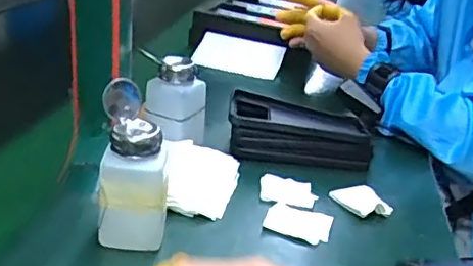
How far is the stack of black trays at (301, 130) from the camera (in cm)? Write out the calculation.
Edge pixels: (229, 122), (372, 154)
True size ≈ 17.8 cm
Apparent size = sqrt((372 - 229)^2 + (154 - 122)^2) = 147 px
Focal length ≈ 580 px
Distance = focal length * true size / apparent size = 580 * 17.8 / 147 = 70.2 cm
